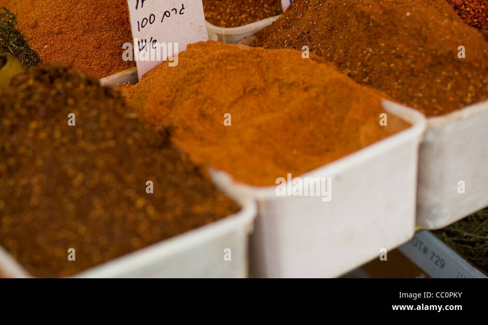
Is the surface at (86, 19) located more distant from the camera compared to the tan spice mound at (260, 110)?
Yes
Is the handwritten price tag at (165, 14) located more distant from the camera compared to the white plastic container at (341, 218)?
Yes
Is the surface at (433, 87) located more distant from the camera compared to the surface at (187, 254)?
Yes
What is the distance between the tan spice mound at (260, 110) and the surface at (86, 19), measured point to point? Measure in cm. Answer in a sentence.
The distance of the tan spice mound at (260, 110) from the surface at (86, 19) is about 25.1cm.
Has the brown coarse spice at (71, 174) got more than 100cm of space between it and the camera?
No
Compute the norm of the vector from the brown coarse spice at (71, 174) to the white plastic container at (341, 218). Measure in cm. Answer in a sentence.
The brown coarse spice at (71, 174) and the white plastic container at (341, 218) sit about 22.4cm from each other.
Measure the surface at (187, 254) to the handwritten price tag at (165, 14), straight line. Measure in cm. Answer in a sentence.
distance from the surface at (187, 254) to the handwritten price tag at (165, 14) is roughly 31.4cm
